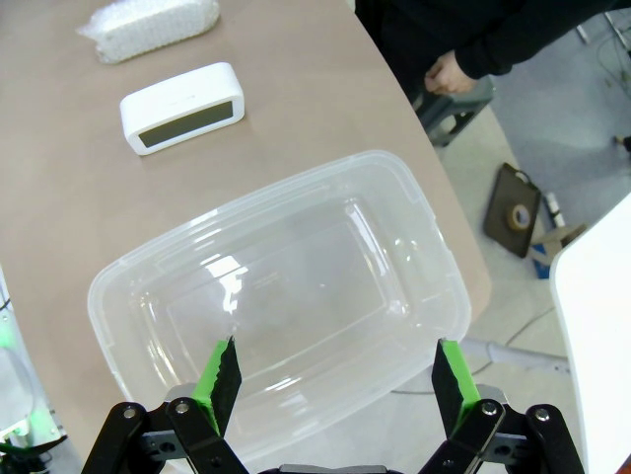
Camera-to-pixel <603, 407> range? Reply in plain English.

About 483 millimeters.

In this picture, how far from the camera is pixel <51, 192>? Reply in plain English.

That's 357 millimeters.

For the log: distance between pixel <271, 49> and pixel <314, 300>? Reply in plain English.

approx 333 millimeters

